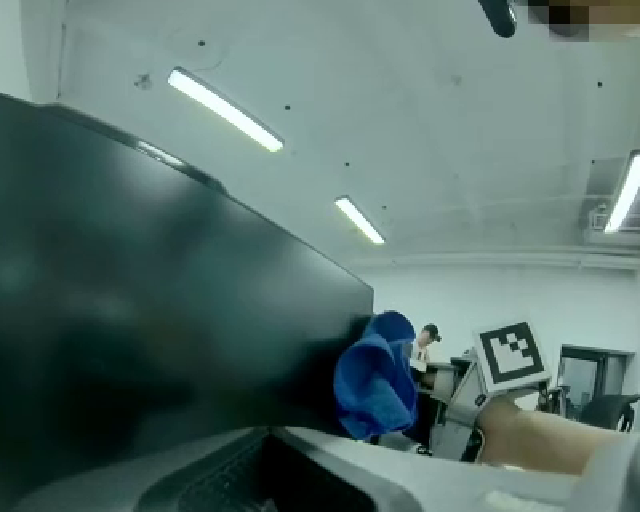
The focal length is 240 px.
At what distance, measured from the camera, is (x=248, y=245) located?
164 mm

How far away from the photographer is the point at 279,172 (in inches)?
133.67

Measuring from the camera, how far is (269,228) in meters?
0.183

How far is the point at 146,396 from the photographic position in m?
0.090

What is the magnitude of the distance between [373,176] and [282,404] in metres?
3.484

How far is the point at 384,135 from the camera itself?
273.0 centimetres

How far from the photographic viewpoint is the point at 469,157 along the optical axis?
2.639 metres

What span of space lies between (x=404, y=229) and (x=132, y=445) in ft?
14.681

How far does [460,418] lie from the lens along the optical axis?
0.175 metres

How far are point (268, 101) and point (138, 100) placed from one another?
1.565 meters

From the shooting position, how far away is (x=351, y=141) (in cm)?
288.6

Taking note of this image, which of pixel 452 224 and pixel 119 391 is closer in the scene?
pixel 119 391

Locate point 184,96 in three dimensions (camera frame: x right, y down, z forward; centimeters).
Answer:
(-140.8, -189.5, 231.5)

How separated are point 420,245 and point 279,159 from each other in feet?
8.943

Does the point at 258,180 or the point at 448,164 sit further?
the point at 258,180

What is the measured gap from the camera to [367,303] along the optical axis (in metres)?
0.271

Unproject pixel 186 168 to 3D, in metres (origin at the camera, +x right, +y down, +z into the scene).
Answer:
(-0.084, -0.061, 0.143)

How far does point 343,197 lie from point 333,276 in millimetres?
2833

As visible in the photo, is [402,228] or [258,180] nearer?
[258,180]

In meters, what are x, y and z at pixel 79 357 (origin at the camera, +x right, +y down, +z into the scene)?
(-0.111, 0.043, 0.070)

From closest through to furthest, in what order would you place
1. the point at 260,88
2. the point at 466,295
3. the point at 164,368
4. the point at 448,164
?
the point at 164,368
the point at 260,88
the point at 448,164
the point at 466,295

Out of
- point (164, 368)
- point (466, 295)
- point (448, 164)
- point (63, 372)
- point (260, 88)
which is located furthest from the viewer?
point (466, 295)

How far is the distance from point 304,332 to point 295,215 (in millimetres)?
4210
